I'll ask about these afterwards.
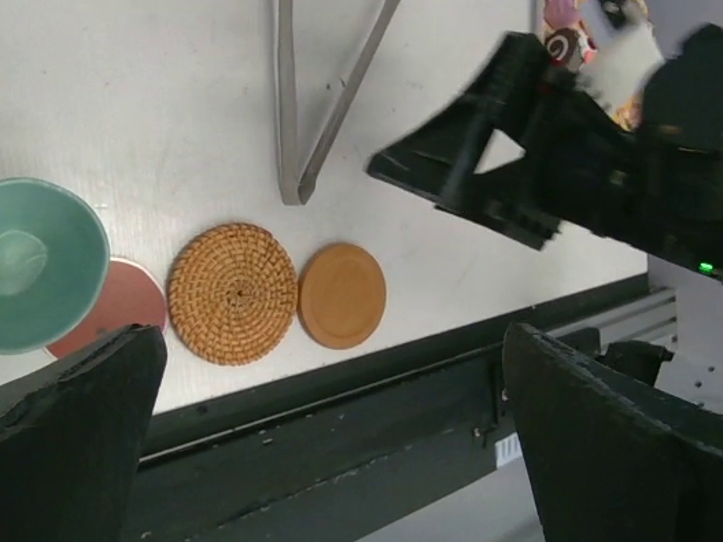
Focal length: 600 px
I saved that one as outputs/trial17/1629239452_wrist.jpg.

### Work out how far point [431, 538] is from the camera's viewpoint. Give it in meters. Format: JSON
{"answer_m": 0.603}

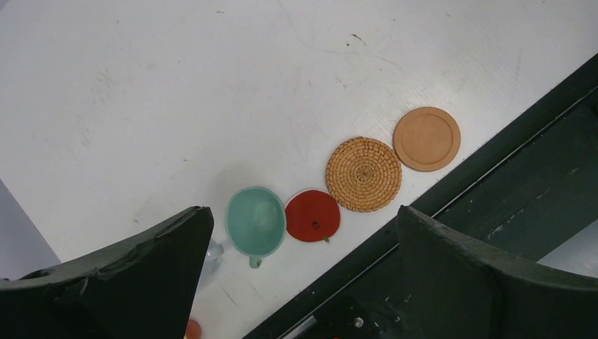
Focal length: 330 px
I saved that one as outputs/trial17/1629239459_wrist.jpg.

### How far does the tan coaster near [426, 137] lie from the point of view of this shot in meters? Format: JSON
{"answer_m": 0.449}

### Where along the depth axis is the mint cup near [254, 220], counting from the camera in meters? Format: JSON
{"answer_m": 0.492}

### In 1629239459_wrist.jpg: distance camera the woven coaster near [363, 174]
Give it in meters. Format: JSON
{"answer_m": 0.465}

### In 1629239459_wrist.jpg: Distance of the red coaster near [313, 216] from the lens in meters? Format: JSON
{"answer_m": 0.483}

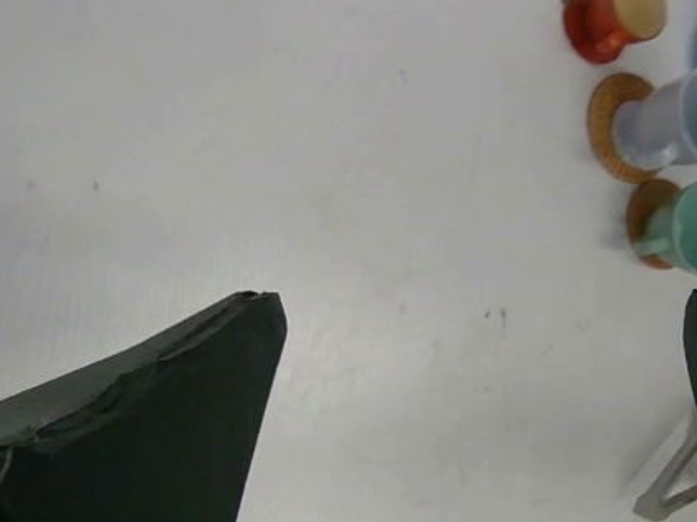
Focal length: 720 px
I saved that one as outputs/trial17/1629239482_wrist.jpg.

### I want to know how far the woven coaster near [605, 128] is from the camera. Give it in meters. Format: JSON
{"answer_m": 0.627}

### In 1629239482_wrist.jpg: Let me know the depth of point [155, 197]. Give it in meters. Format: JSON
{"answer_m": 0.497}

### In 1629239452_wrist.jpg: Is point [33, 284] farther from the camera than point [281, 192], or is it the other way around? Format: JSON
{"answer": "point [281, 192]"}

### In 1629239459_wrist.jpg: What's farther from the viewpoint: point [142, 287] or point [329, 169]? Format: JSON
{"answer": "point [329, 169]"}

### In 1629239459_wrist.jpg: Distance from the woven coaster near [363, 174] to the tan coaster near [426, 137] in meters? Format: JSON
{"answer_m": 0.100}

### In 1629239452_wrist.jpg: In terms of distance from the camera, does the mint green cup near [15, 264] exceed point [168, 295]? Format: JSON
{"answer": false}

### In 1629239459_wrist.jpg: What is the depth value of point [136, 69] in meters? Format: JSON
{"answer_m": 0.533}

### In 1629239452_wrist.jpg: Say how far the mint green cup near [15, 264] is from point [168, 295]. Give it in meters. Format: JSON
{"answer_m": 0.102}

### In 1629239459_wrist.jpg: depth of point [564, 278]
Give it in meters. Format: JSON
{"answer_m": 0.066}

